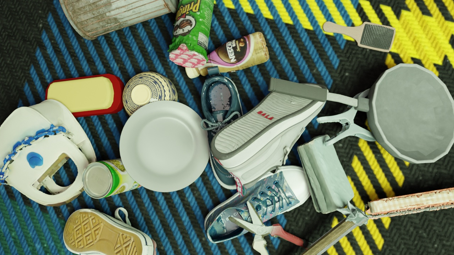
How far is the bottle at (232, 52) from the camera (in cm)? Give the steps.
Opposite edges: (185, 71), (266, 44)
True size ≈ 16.8 cm
Apparent size = √((266 - 185)² + (71 - 44)²) = 85 px
Focal length ≈ 330 px
Distance from the camera = focal length × true size / apparent size = 330 × 16.8 / 85 = 65.2 cm
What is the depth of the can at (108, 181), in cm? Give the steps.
Opposite edges: (84, 191), (131, 177)
True size ≈ 9.4 cm
Apparent size = √((131 - 84)² + (191 - 177)²) = 49 px
Distance from the camera = focal length × true size / apparent size = 330 × 9.4 / 49 = 63.3 cm
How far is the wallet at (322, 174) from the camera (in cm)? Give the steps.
Opposite edges: (313, 138), (336, 209)
True size ≈ 13.6 cm
Apparent size = √((336 - 313)² + (209 - 138)²) = 75 px
Distance from the camera = focal length × true size / apparent size = 330 × 13.6 / 75 = 59.8 cm
